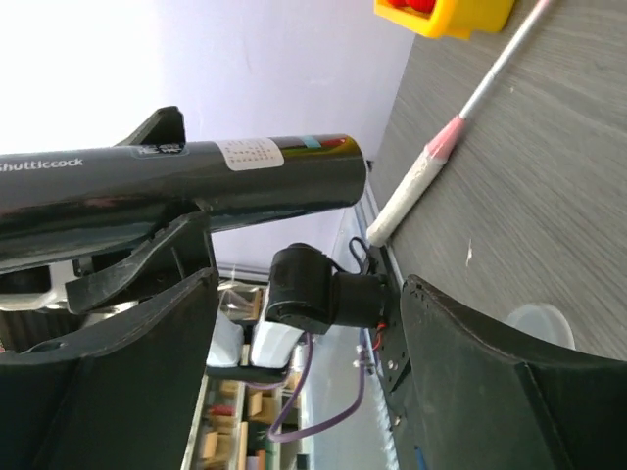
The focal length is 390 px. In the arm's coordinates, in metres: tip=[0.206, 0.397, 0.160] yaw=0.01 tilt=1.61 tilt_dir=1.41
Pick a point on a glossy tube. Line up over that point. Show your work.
Glossy tube: pixel (71, 205)
Where the gripper would land: (623, 332)
Error right in the picture ≈ -0.038 m
Error up in the picture ≈ 0.061 m
Picture right, in the arm's axes = (cos(yaw), sin(yaw)) = (cos(0.01), sin(0.01)) = (1.000, 0.010)
Picture up, in the arm's axes = (-sin(yaw), cos(yaw)) = (-0.010, 1.000)
Move = error right × picture right + error up × picture up = -0.038 × (1.000, 0.010) + 0.061 × (-0.010, 1.000) = (-0.039, 0.061) m
Target = tip + move = (0.206, 0.397) + (-0.039, 0.061) = (0.167, 0.458) m
Distance to move = √((-0.039)² + 0.061²) = 0.072 m
Lined up before the move (within 0.02 m)? 0.072 ≥ 0.02, so no
